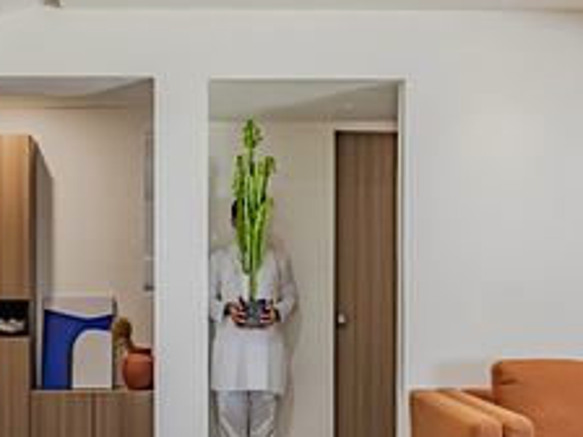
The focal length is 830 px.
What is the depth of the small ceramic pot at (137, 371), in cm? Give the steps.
Edges: (137, 348), (137, 390)
Real span ≈ 28.4 cm
Span in the image = 390 - 348 = 42 px
Depth = focal length · real span / span in the image = 830 · 28.4 / 42 = 561.2 cm
